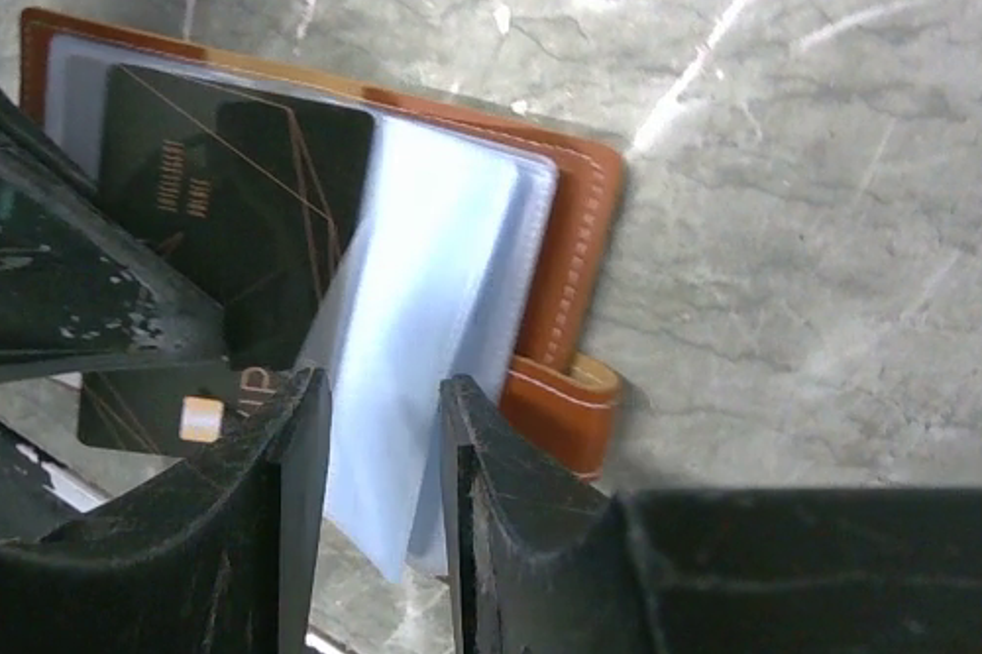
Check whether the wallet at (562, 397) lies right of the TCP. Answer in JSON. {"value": true}
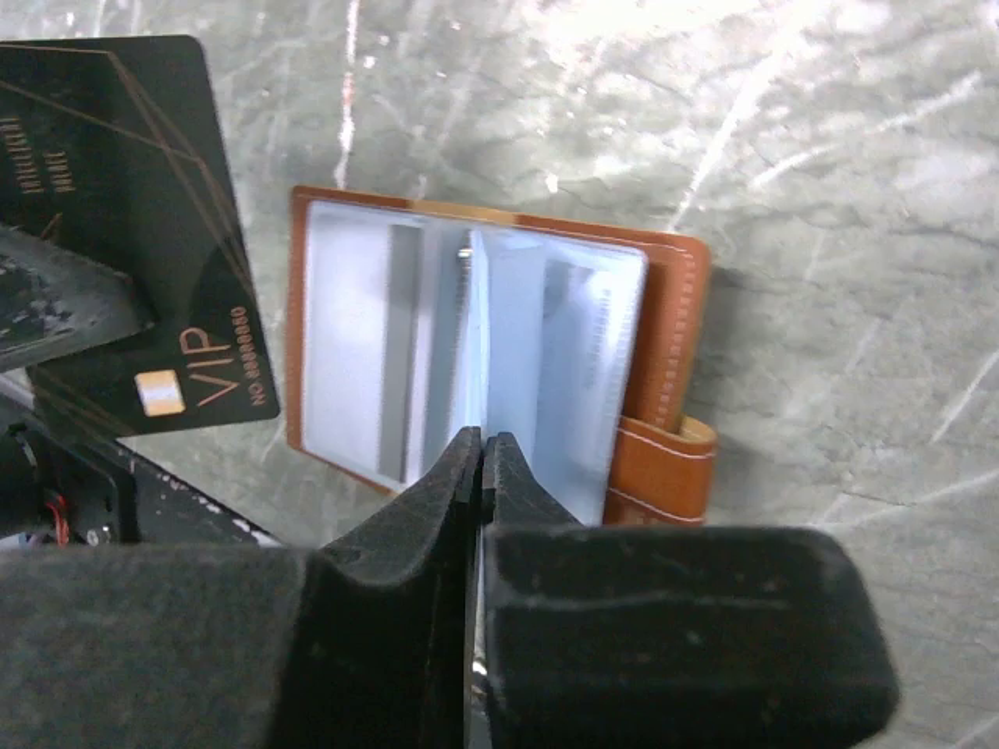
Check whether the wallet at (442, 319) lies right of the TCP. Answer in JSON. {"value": false}
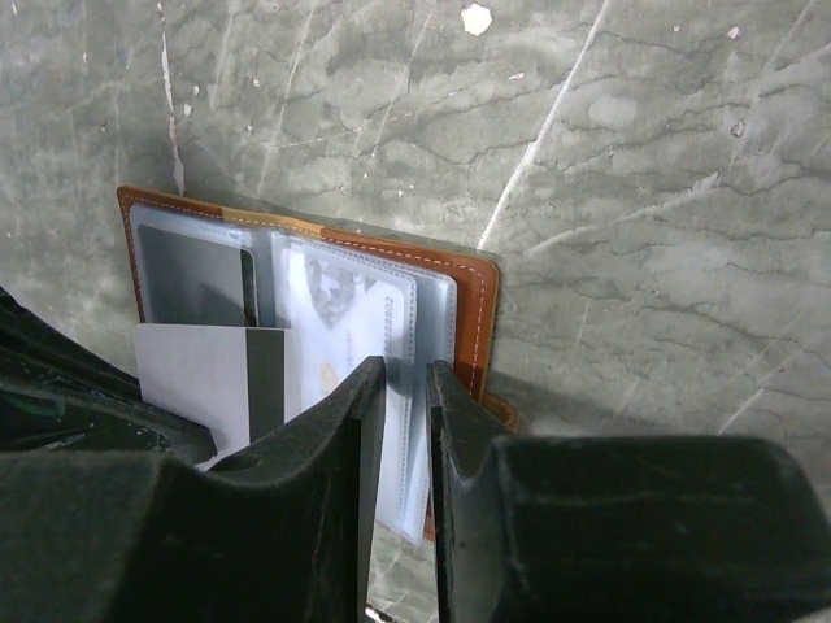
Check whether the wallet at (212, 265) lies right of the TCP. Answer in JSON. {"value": false}
